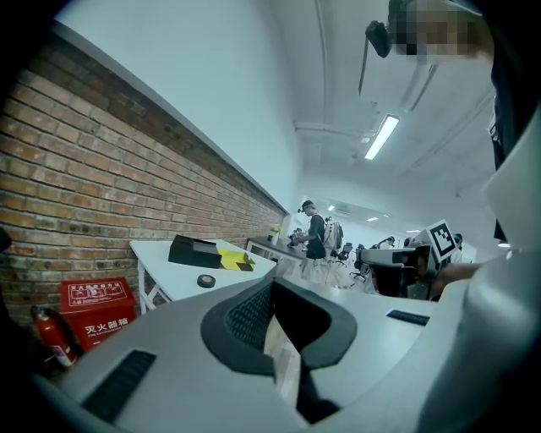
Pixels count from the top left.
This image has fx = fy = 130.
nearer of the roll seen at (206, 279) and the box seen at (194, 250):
The roll
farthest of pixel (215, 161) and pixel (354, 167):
Pixel (354, 167)
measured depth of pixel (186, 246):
21.4 inches
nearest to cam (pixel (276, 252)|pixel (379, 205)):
Pixel (276, 252)
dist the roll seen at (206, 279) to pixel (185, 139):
30.6 inches
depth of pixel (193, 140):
26.6 inches
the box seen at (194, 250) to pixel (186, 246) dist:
2.2 inches
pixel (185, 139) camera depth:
24.5 inches
